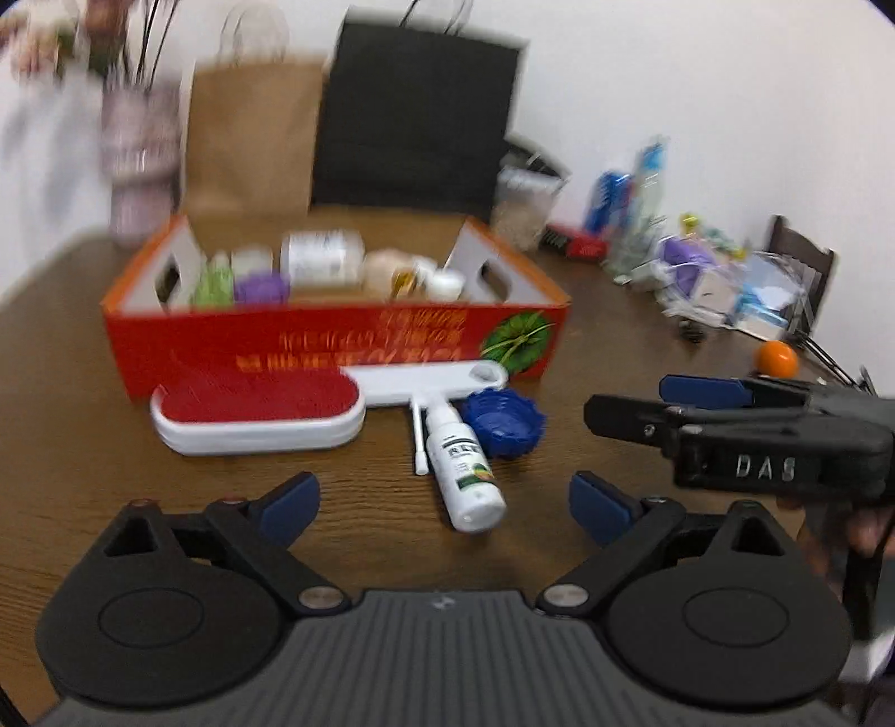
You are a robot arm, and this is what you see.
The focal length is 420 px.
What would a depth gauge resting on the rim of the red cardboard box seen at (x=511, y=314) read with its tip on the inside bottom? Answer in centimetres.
6.9 centimetres
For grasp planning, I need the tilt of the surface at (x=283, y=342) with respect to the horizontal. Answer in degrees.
89°
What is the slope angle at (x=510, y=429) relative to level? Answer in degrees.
6°
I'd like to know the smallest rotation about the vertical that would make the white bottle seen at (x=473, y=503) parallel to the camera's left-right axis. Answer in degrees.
69°
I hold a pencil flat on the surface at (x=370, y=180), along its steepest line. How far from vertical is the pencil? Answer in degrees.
3°
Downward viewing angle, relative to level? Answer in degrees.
33°
